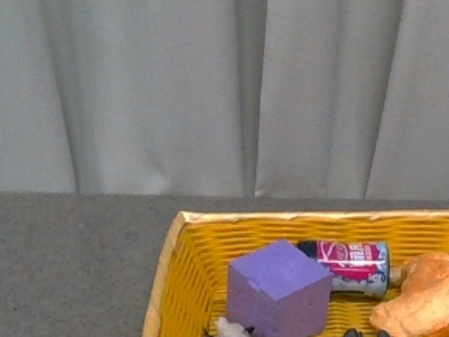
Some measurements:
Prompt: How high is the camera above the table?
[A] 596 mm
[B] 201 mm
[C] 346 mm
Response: [C]

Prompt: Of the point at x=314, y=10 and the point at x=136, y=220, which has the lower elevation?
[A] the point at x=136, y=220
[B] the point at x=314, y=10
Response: [A]

